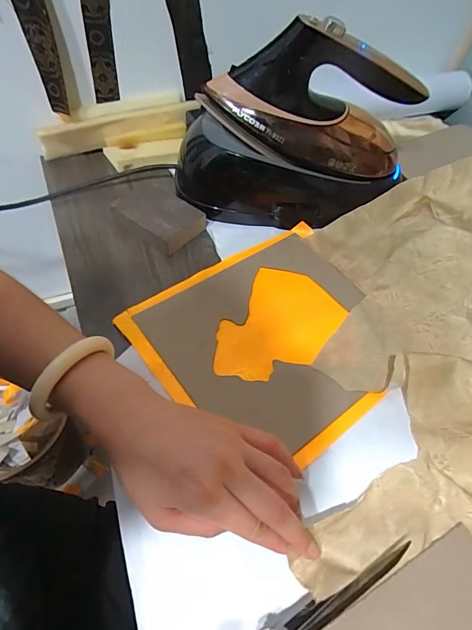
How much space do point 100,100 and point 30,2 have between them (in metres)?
0.126

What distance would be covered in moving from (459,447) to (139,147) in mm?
527

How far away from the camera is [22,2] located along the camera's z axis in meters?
0.414

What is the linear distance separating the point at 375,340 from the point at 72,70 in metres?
0.489

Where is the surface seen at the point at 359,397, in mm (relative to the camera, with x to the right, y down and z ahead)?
(117, 79, 361)

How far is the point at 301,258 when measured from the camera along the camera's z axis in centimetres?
46.0

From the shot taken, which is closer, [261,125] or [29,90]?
[261,125]

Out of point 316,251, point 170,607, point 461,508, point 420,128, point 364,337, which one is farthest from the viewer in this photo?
point 420,128

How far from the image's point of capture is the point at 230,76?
1.329 ft

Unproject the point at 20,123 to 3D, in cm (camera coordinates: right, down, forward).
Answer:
(-28.4, -25.4, 50.2)

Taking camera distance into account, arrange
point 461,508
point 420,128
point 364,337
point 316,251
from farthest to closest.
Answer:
point 420,128 → point 316,251 → point 364,337 → point 461,508

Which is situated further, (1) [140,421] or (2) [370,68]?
(2) [370,68]

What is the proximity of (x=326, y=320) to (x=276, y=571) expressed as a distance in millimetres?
237

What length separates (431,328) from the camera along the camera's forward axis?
0.409m

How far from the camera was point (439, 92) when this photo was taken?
71.3 cm

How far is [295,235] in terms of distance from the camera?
0.483 m

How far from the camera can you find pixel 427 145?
59.8 cm

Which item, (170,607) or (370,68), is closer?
(170,607)

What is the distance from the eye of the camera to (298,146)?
17.62 inches

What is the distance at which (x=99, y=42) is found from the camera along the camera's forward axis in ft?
1.536

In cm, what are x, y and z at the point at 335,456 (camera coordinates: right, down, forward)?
(8.6, 12.1, 32.5)

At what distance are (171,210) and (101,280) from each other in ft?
0.394

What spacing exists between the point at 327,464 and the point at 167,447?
14.4cm
